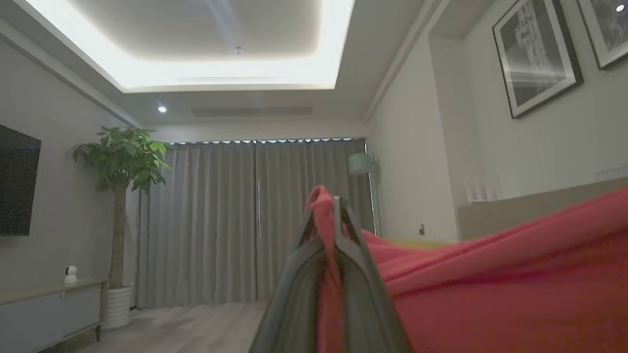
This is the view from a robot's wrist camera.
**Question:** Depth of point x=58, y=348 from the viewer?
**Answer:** About 2017 millimetres.

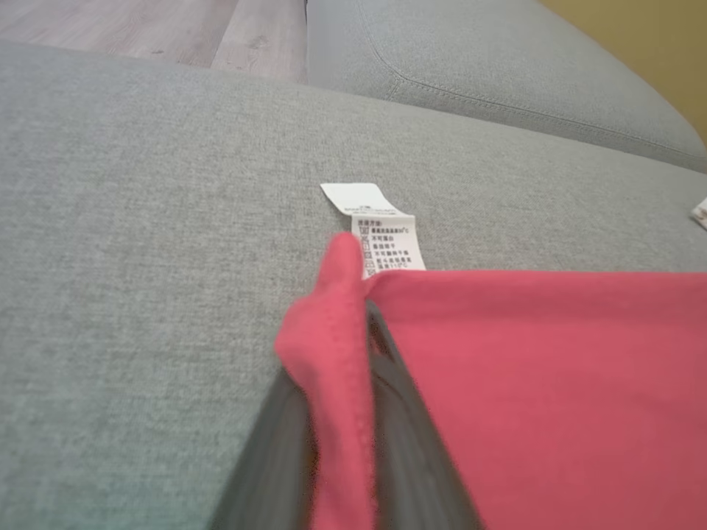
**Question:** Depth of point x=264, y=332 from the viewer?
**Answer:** About 98 millimetres.

